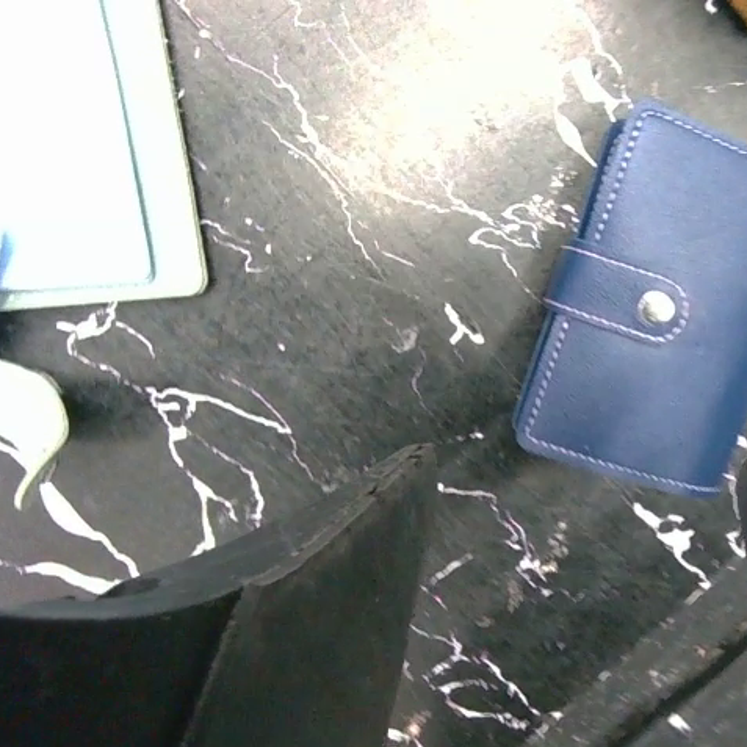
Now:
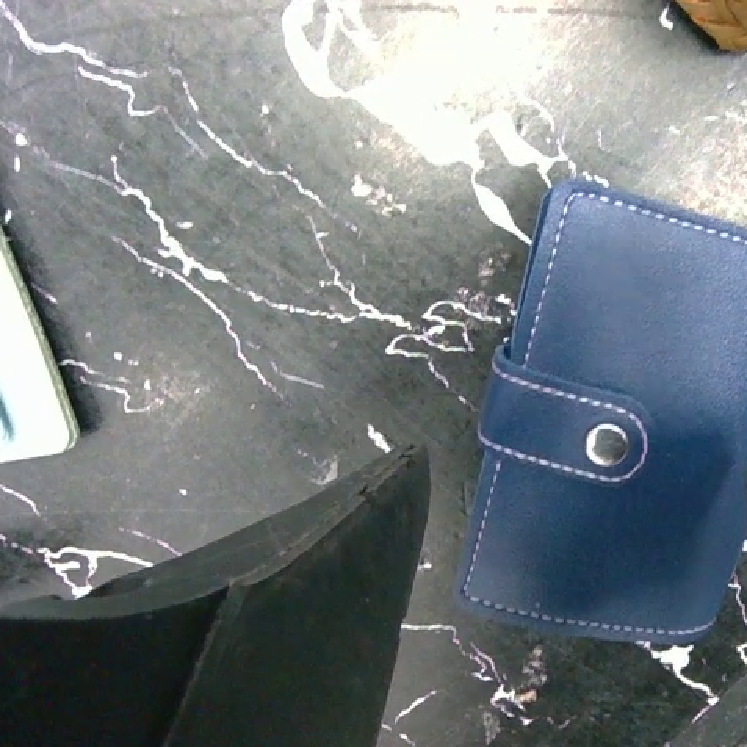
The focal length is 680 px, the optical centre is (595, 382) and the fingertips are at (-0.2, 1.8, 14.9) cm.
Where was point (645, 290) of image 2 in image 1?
[693, 193]
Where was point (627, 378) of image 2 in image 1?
[675, 257]
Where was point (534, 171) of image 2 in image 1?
[602, 108]
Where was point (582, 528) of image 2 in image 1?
[627, 380]
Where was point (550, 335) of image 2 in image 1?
[619, 220]
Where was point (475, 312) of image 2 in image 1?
[545, 216]
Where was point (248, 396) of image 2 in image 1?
[350, 268]
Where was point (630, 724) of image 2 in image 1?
[633, 601]
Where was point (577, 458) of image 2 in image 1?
[630, 319]
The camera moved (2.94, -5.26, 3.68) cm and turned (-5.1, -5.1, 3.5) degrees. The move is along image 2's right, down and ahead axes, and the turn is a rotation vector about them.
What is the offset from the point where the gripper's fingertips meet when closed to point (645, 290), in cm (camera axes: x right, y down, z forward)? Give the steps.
Match in image 1: (693, 193)
Lens distortion: small
With the camera's turn undone = (693, 193) rotated by (5.1, 5.1, -3.5) degrees = (745, 114)
Parallax in y = 114 - 290 = -176 px
Pixels from centre = 114 - 382 = -268 px
Depth = (focal length · move down - pixels from centre · move ahead) / parallax = (680 · (-5.26) - (-268) · 3.68) / (-176) = (-3576.8 - (-986.24)) / (-176) = -2590.56 / (-176) = 14.7 cm
Right of the camera = (x - centre x) · depth / focal length = (645 - 595) · 14.7 / 680 = 1.1 cm
Down from the camera = (y - centre y) · depth / focal length = (290 - 382) · 14.7 / 680 = -2.0 cm
Offset = (right, down, depth) - fingertips = (1.1, -2.0, 14.7) - (-0.2, 1.8, 14.9) = (1.3, -3.8, -0.2) cm
Would closing now pinch that exact spot? no
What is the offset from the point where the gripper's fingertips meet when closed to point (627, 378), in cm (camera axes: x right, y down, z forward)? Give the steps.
Match in image 1: (675, 257)
Lens distortion: small
With the camera's turn undone = (675, 257) rotated by (5.1, 5.1, -3.5) degrees = (730, 184)
Parallax in y = 184 - 378 = -194 px
Pixels from centre = 184 - 382 = -198 px
Depth = (focal length · move down - pixels from centre · move ahead) / parallax = (680 · (-5.26) - (-198) · 3.68) / (-194) = (-3576.8 - (-728.64)) / (-194) = -2848.16 / (-194) = 14.7 cm
Right of the camera = (x - centre x) · depth / focal length = (627 - 595) · 14.7 / 680 = 0.7 cm
Down from the camera = (y - centre y) · depth / focal length = (378 - 382) · 14.7 / 680 = -0.1 cm
Offset = (right, down, depth) - fingertips = (0.7, -0.1, 14.7) - (-0.2, 1.8, 14.9) = (0.9, -1.9, -0.2) cm
Would closing now pinch that exact spot? maybe
